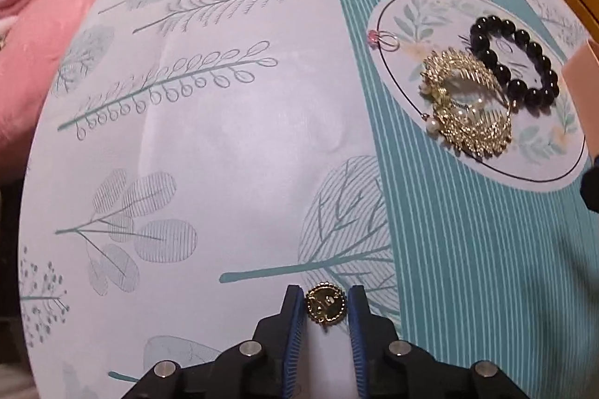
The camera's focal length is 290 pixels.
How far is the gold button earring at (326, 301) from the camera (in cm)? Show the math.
Real span ≈ 2.2 cm
Edge pixels: (323, 281), (330, 326)
Span in pixels = √((330 - 323)² + (326 - 281)²) = 46 px
Distance from the camera = focal length · real span / span in pixels = 290 · 2.2 / 46 = 13.9 cm
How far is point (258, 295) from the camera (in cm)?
13.3
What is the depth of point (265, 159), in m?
0.147
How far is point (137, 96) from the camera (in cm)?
15.7
